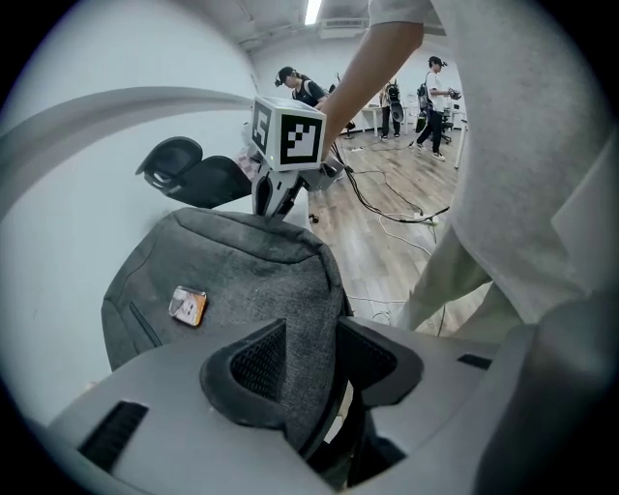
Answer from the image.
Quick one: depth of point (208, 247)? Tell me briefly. In this image, the depth of point (208, 247) is roughly 0.194 meters.
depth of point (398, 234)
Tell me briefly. Measured from the camera, point (398, 234) is 1.107 meters away.
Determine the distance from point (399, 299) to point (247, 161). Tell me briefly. The distance of point (399, 299) from point (247, 161) is about 1.747 meters.
